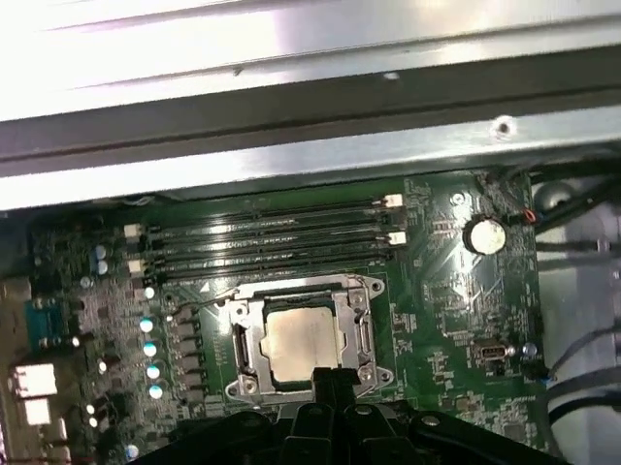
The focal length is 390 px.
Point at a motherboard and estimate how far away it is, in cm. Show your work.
Position in the image: (178, 314)
Edges: (28, 326), (539, 309)
Span in the image = √((539 - 28)² + (326 - 309)²) = 511 px
Actual span ≈ 31.1 cm
Depth = focal length × actual span / span in the image = 390 × 31.1 / 511 = 23.7 cm
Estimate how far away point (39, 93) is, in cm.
24.7
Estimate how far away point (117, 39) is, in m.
0.247
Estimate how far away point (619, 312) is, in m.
0.243
